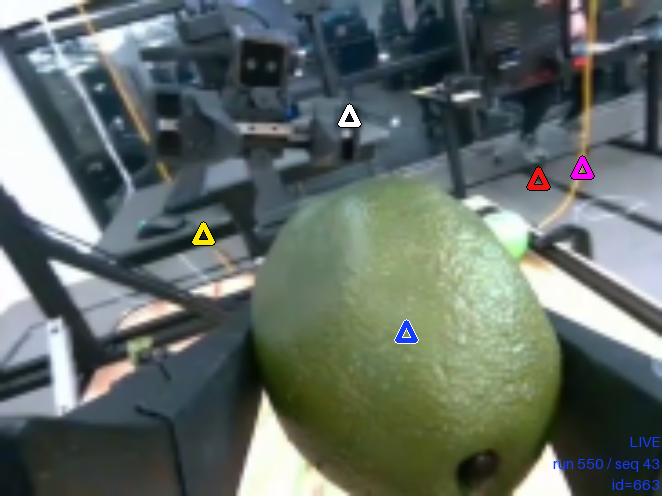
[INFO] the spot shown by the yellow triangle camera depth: 1.1 meters
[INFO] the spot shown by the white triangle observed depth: 0.4 meters
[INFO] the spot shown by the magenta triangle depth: 3.1 meters
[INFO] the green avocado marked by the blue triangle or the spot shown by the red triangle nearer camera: the green avocado marked by the blue triangle
